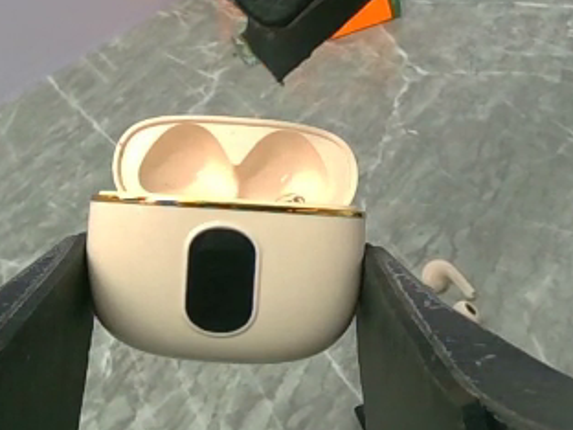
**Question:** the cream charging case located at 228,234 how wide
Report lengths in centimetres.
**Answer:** 5.1 cm.

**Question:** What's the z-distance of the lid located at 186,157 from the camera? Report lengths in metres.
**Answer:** 0.138 m.

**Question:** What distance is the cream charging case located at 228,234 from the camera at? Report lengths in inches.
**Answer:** 5.1 in.

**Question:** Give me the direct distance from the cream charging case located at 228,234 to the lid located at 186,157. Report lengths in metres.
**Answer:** 0.019 m.

